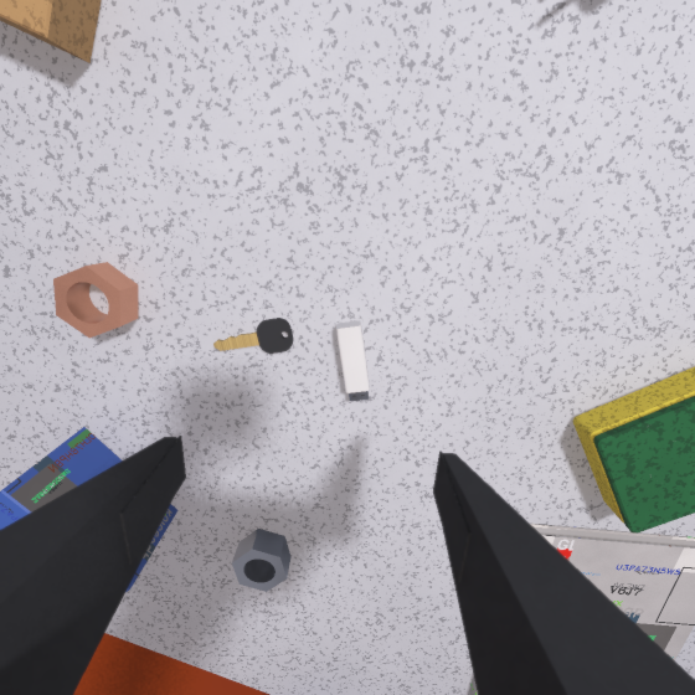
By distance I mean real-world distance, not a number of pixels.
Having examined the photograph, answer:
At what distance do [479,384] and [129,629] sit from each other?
0.319 m

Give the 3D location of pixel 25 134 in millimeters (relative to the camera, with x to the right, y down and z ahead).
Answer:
(-152, -100, 177)

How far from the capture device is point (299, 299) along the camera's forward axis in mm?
200

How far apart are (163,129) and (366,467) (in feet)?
0.690

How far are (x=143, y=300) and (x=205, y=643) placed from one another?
268 millimetres

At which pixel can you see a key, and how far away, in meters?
(262,338), 0.204 meters

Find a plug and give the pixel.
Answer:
(353, 360)

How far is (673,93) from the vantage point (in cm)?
16.7

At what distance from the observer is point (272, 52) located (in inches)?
6.48

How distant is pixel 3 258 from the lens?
0.196 m

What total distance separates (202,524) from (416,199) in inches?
9.49

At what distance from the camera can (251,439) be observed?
0.752 feet

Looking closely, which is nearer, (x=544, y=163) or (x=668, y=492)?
(x=544, y=163)

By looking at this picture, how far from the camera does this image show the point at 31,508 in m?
0.180

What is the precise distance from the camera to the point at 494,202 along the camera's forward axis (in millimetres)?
183

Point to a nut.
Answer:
[81,302]

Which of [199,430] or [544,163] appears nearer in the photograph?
[544,163]

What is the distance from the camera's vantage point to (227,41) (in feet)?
0.537

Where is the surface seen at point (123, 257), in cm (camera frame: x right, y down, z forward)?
(-11.6, -4.7, 19.5)

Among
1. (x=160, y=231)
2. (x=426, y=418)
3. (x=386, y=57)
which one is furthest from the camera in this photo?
(x=426, y=418)
